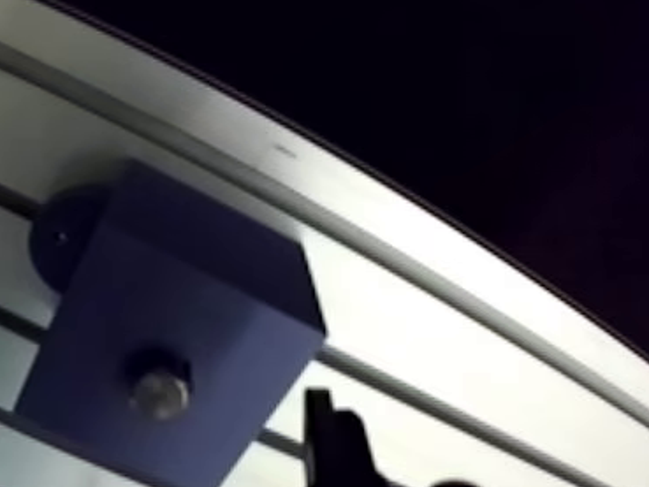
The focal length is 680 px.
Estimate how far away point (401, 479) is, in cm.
32.3
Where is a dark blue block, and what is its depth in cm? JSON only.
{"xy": [189, 287], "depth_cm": 19.1}
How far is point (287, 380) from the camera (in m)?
0.21
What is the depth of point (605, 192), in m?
0.26
